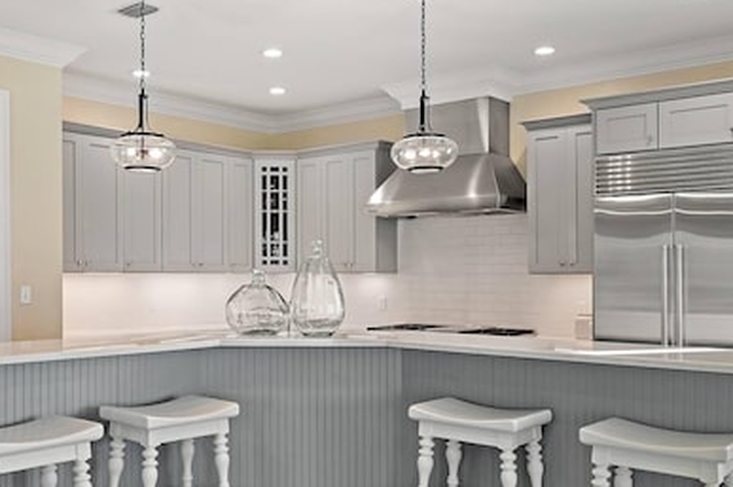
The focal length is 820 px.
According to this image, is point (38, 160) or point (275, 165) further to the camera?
point (275, 165)

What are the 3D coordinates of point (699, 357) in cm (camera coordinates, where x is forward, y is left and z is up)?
(314, -121, -42)

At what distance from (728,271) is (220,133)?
4358 mm

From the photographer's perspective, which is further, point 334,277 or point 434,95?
point 434,95

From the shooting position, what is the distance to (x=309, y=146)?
25.5ft

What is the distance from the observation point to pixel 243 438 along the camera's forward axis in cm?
383

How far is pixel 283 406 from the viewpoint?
12.6ft

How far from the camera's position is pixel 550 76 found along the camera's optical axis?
6.30 m

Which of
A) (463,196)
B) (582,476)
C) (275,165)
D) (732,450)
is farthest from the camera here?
(275,165)

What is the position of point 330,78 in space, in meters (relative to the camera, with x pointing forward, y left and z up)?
(6.42, 0.29, 1.26)

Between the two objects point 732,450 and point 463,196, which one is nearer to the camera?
point 732,450

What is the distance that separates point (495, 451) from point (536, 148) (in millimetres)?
2955

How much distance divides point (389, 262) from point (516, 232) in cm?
113

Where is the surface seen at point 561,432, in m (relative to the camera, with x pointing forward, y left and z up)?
(3.45, -0.79, -0.78)

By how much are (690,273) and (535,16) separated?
5.73ft

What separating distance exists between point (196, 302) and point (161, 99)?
5.85 ft

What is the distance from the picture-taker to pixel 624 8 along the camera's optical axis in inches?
193

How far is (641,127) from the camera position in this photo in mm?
5283

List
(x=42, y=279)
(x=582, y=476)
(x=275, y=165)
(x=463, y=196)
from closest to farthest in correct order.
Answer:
(x=582, y=476)
(x=42, y=279)
(x=463, y=196)
(x=275, y=165)

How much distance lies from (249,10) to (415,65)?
1692 millimetres

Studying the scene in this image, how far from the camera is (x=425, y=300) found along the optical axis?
6969 millimetres

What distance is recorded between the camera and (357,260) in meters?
7.03

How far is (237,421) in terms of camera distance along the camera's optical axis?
3.83 meters
